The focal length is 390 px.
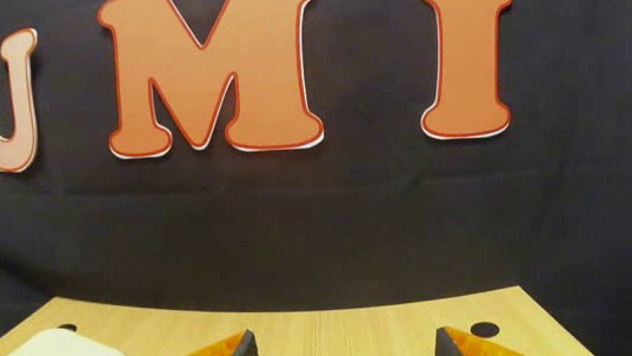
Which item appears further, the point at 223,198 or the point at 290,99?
the point at 223,198

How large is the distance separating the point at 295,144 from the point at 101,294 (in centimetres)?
59.1

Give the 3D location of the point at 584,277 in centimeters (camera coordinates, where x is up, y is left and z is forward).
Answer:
(-25.3, -58.2, 65.1)

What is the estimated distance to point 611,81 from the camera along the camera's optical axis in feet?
1.71

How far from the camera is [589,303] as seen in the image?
2.161 feet

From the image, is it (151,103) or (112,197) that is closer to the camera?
(151,103)

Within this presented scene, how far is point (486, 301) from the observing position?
0.65m

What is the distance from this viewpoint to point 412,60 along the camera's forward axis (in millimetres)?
529

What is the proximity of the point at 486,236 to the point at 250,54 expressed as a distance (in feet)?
1.75

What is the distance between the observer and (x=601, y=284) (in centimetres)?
64.1

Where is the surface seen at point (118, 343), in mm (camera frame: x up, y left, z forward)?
(-368, 391, 604)

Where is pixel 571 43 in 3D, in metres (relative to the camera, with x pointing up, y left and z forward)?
(0.264, -0.440, 0.508)

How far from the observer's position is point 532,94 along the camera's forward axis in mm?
542

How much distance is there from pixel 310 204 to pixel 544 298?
57.2 cm

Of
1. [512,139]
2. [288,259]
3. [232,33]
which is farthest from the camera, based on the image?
[288,259]

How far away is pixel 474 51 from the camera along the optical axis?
0.52 metres

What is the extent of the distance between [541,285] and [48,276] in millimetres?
1110

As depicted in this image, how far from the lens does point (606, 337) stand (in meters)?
0.61

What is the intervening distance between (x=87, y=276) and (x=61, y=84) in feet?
1.50

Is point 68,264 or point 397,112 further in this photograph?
point 68,264

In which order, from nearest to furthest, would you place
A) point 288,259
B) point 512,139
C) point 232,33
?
point 232,33 < point 512,139 < point 288,259

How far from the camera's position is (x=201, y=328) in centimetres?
66.7

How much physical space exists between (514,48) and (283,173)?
0.44 meters
